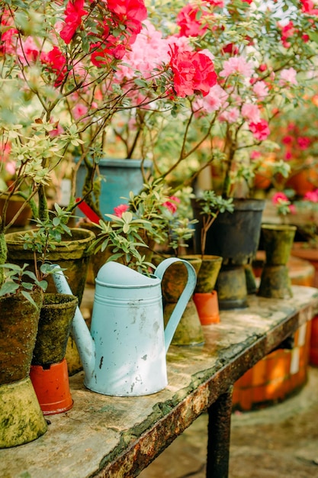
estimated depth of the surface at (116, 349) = 1.82 meters.
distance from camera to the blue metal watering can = 1.82 meters.
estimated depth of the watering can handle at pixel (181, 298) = 1.95 meters.
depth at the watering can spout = 1.82 meters.
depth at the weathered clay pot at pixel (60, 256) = 1.87 meters.
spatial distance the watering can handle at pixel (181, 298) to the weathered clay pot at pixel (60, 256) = 0.31 meters.
